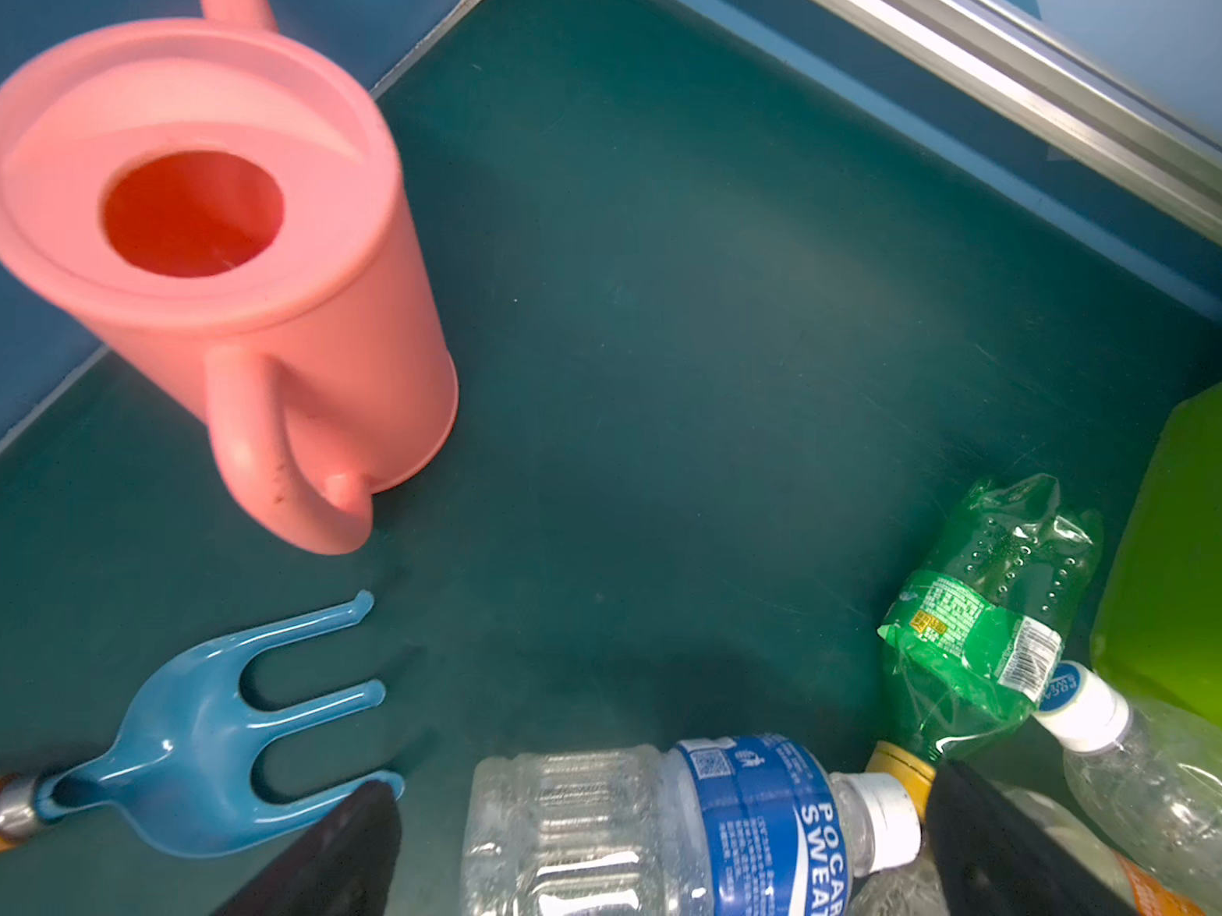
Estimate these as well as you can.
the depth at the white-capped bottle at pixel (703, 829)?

~164 mm.

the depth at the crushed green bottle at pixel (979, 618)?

~233 mm.

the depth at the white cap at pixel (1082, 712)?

~221 mm.

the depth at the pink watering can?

~140 mm.

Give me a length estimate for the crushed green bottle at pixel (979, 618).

~132 mm.

